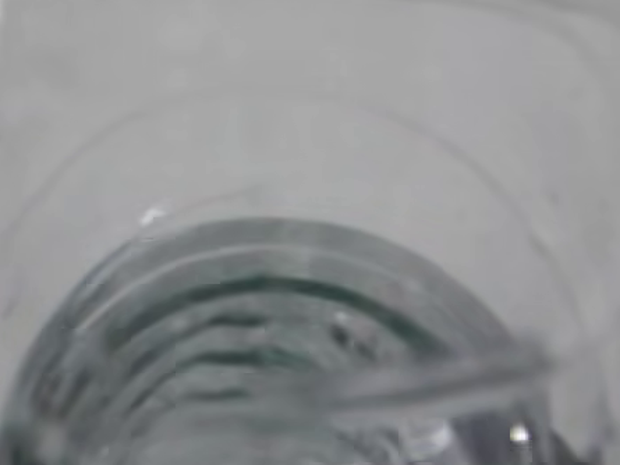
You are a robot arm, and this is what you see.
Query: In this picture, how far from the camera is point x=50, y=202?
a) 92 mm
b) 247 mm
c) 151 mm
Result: b) 247 mm
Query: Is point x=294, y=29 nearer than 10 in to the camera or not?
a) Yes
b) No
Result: b) No
